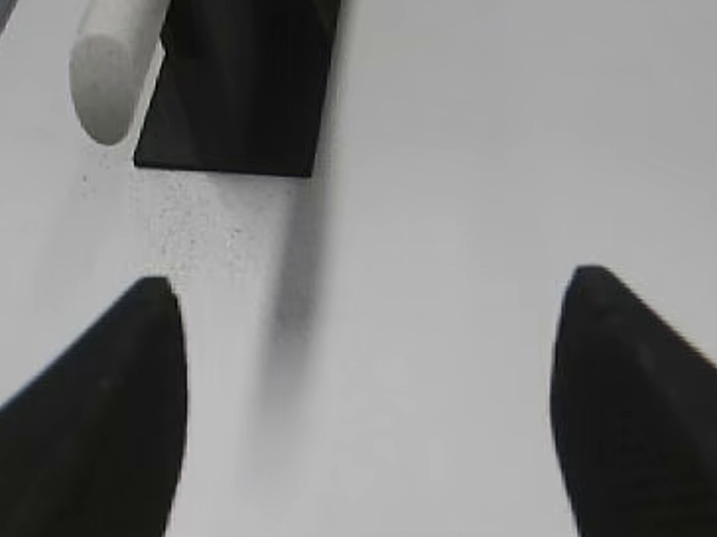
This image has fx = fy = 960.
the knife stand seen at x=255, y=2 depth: 409 mm
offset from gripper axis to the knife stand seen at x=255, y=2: left 45 mm, down 40 mm
